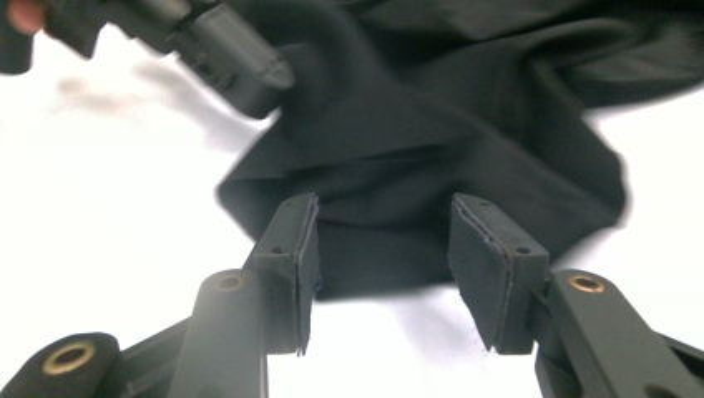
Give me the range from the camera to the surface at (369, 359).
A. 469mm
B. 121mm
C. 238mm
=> B.
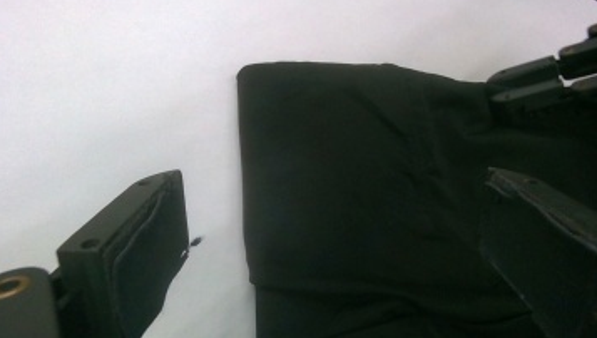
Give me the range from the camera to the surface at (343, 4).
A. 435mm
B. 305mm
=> B.
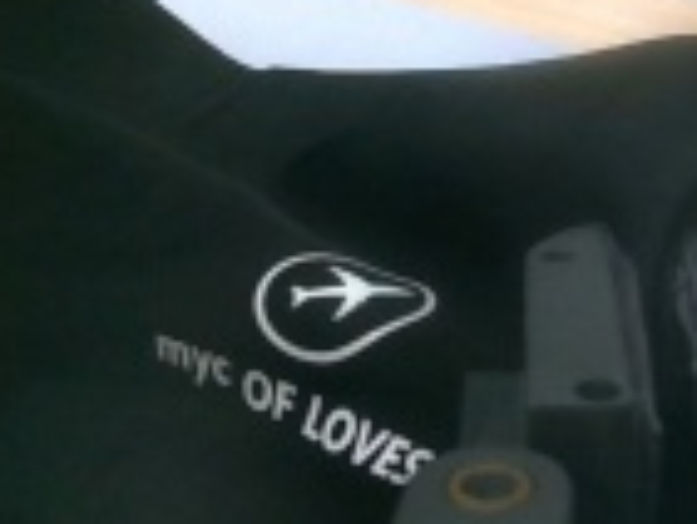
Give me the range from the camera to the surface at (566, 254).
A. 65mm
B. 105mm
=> B.
